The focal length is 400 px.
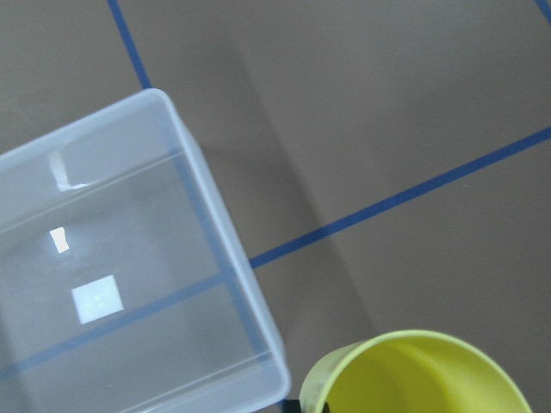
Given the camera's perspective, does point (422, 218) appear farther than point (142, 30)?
No

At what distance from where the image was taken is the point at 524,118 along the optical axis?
0.383 metres

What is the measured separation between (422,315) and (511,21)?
1.002ft

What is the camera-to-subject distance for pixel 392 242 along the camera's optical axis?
1.228 ft

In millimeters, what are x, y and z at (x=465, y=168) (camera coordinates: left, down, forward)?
(-179, -38, 378)

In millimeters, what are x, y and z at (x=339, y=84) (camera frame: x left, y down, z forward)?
(-64, -124, 401)

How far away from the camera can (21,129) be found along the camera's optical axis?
417 mm

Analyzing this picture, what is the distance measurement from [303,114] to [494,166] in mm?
188

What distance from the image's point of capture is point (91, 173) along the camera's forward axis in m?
0.404

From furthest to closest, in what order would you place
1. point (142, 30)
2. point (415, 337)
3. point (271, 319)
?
point (142, 30), point (271, 319), point (415, 337)

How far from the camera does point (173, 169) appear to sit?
399 mm

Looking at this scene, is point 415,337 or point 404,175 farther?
point 404,175

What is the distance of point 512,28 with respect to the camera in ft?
1.304

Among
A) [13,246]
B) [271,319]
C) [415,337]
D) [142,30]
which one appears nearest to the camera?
[415,337]

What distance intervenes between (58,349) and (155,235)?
0.141 meters

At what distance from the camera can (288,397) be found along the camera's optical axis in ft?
1.178

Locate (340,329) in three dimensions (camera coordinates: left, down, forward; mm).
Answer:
(-59, 111, 366)

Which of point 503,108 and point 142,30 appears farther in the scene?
point 142,30

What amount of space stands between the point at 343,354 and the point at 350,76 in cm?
30.0

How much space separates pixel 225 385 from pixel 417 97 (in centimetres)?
32.7

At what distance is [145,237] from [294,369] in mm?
189

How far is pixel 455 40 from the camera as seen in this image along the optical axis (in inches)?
15.73

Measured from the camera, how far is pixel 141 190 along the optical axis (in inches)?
15.67
